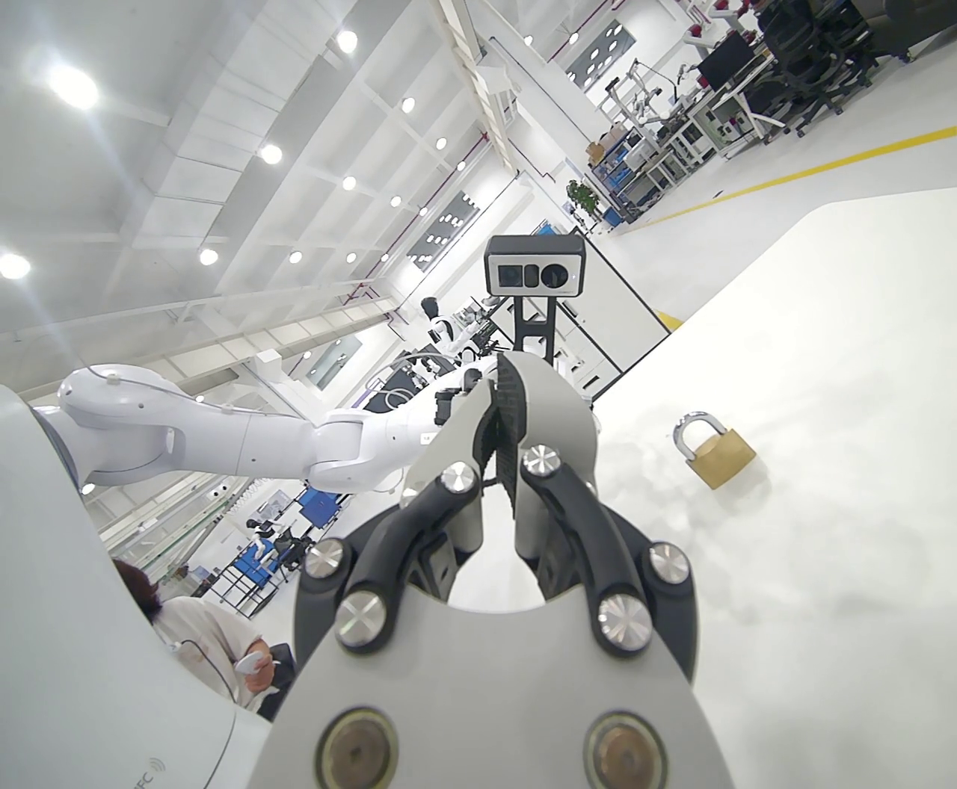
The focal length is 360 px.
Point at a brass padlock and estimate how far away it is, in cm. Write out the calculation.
Location: (722, 456)
Edges: (689, 465), (727, 429)
Size in pixels = √((727 − 689)² + (465 − 429)²) = 52 px
Physical size ≈ 3.9 cm
Distance from the camera = focal length × physical size / size in pixels = 360 × 3.9 / 52 = 27.0 cm
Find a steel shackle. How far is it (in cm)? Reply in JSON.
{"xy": [685, 420], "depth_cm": 27.8}
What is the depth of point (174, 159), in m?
2.629
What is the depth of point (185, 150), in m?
2.636
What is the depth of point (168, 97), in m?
2.302
